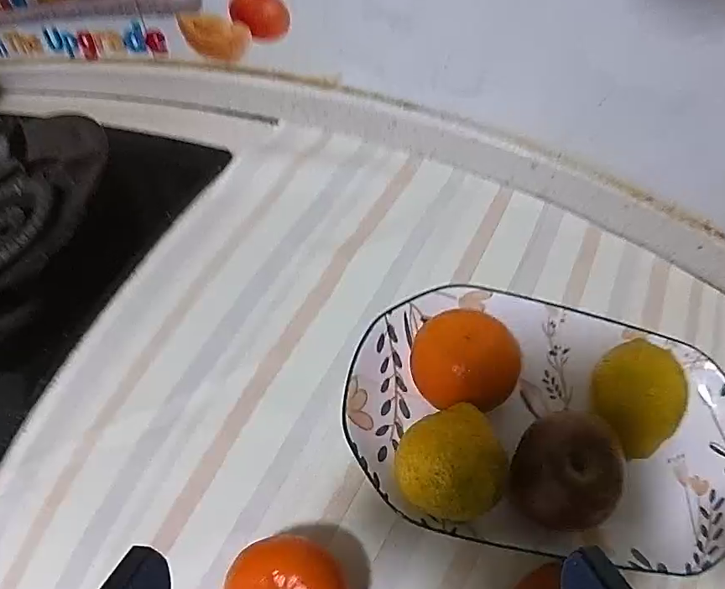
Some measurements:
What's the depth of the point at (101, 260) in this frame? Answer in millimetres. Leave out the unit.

380

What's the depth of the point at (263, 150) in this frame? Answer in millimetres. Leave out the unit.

447

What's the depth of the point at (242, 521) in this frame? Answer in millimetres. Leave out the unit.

267

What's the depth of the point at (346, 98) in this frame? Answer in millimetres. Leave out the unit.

426

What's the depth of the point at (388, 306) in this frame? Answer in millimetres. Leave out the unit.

348

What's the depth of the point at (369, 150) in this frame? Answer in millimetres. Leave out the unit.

443

